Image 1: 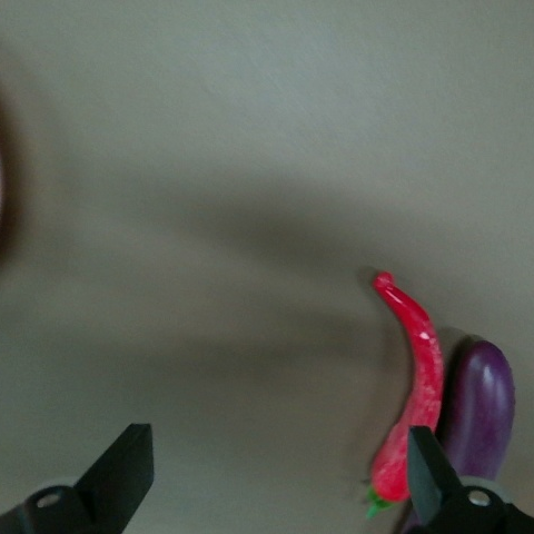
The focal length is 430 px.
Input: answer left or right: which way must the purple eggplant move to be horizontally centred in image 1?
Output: left
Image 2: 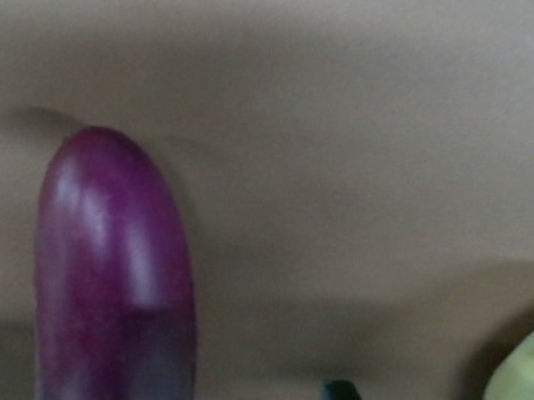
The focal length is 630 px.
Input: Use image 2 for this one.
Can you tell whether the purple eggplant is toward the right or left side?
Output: left
